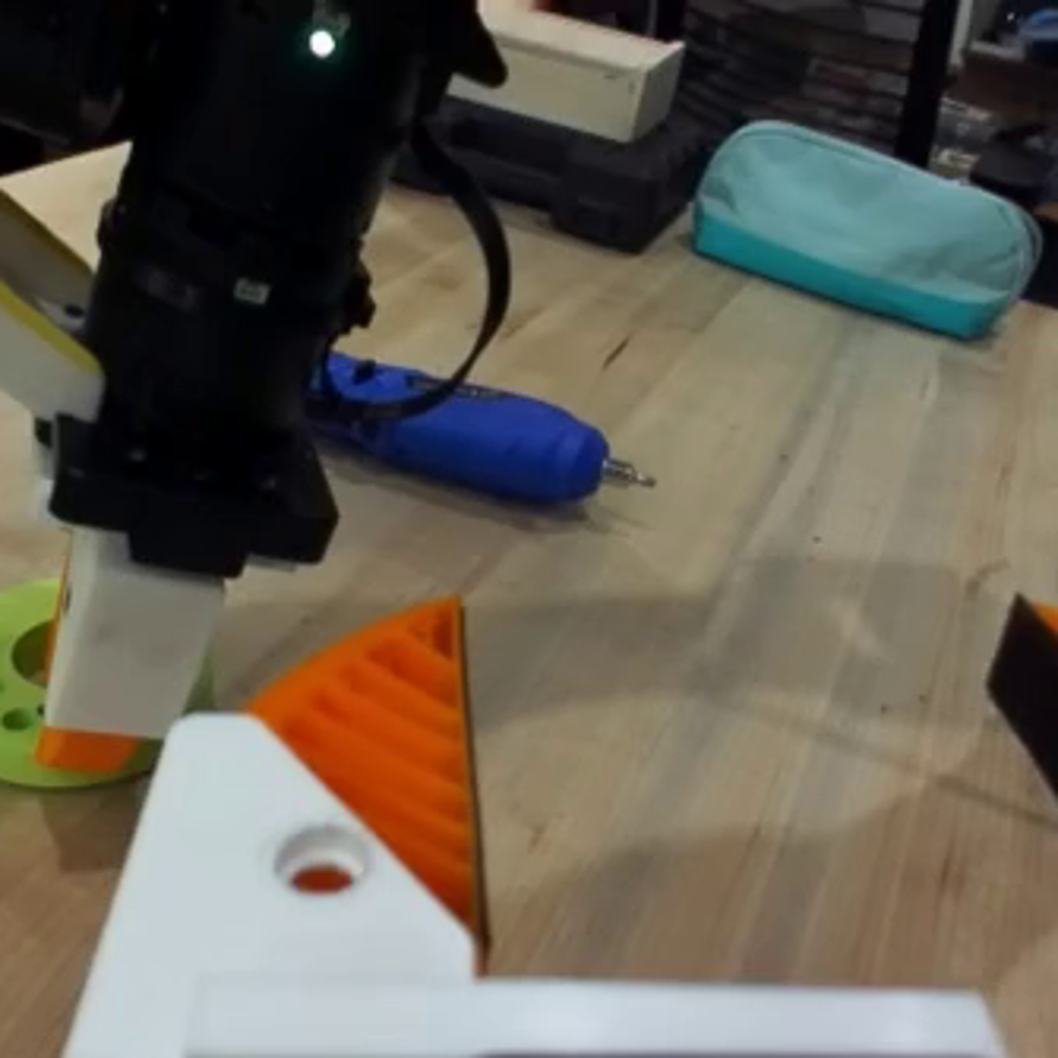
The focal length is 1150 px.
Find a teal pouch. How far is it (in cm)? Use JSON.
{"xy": [832, 219], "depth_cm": 81.1}
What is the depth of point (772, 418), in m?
0.65
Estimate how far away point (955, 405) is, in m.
0.70
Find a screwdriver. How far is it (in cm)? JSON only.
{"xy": [500, 443], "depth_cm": 50.8}
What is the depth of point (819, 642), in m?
0.48
